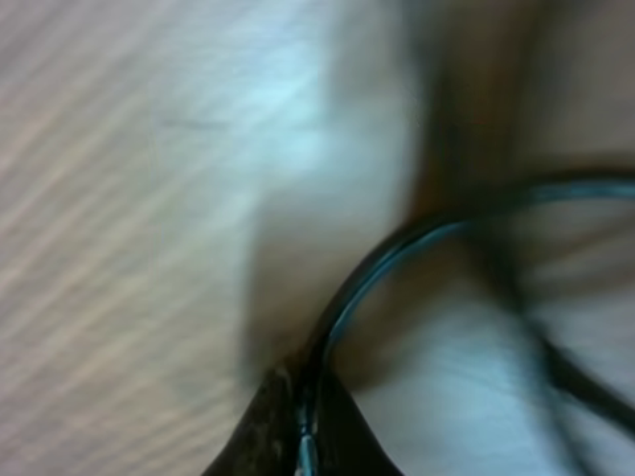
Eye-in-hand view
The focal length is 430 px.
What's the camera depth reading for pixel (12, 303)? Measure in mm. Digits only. 111
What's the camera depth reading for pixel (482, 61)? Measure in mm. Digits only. 73
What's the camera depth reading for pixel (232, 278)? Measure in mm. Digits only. 97
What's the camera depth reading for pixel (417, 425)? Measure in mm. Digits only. 98
